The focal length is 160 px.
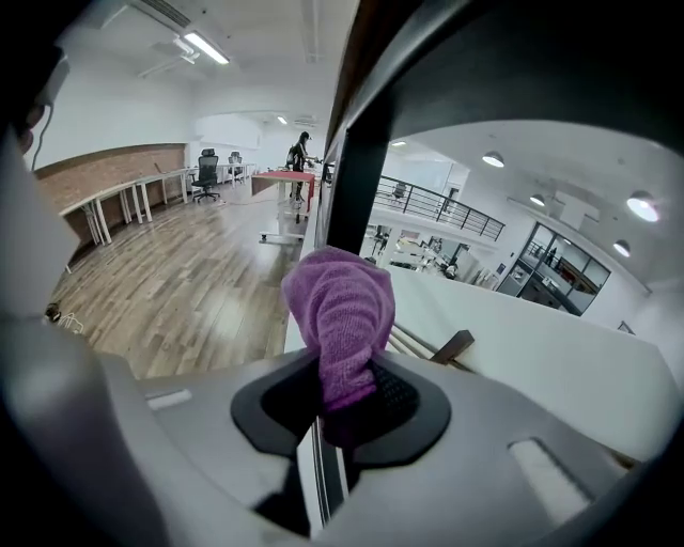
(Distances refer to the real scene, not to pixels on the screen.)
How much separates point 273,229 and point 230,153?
5254 millimetres

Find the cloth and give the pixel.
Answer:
[340, 310]

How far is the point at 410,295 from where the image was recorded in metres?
2.320

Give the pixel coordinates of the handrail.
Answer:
(480, 64)

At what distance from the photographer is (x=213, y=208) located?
249.5cm

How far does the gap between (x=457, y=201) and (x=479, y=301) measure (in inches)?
187.61

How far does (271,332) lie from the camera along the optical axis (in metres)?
0.905

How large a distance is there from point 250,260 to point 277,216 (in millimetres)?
1456

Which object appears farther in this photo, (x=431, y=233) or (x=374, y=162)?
(x=431, y=233)

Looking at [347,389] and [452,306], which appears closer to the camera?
[347,389]

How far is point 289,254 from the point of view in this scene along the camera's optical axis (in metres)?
1.687

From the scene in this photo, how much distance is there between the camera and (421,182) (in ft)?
20.052

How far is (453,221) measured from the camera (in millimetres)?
4873

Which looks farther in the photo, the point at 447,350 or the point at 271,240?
the point at 271,240

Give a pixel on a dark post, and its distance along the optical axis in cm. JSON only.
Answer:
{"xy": [356, 182], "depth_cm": 12.4}

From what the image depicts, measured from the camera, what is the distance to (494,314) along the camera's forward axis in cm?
108.1

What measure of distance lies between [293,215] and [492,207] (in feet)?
22.056

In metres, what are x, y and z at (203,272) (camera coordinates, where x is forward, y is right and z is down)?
(1.169, -1.287, 0.038)

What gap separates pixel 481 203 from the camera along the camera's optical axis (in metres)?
4.459

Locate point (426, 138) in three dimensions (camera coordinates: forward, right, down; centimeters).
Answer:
(320.2, 206.4, -335.5)
